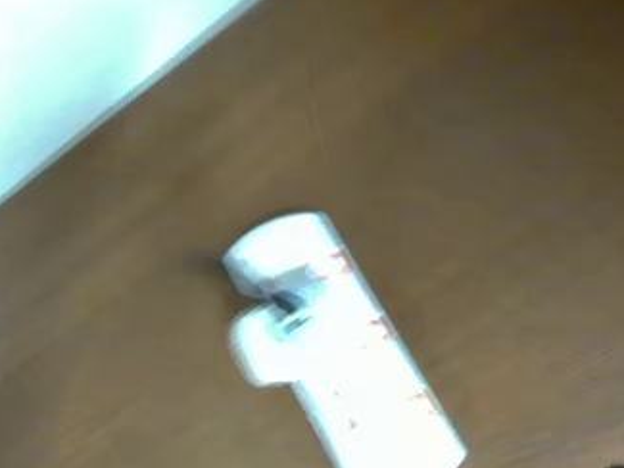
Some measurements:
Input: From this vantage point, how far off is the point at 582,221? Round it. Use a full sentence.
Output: From the lens, the point at 582,221 is about 39cm away.
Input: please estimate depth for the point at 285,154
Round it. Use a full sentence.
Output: Seen from the camera, the point at 285,154 lies at a depth of 47cm.
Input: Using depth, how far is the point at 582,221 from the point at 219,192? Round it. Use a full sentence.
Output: The real-world distance between the point at 582,221 and the point at 219,192 is approximately 26cm.
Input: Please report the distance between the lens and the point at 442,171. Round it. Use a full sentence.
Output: In camera coordinates, the point at 442,171 has a depth of 43cm.
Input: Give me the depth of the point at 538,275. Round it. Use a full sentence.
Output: The point at 538,275 has a depth from the camera of 39cm.
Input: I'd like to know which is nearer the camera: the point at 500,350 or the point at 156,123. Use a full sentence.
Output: Measured from the camera, the closer of the point at 500,350 and the point at 156,123 is the point at 500,350.
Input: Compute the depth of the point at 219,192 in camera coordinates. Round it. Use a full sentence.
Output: Along the camera's viewing axis, the point at 219,192 is 48cm out.
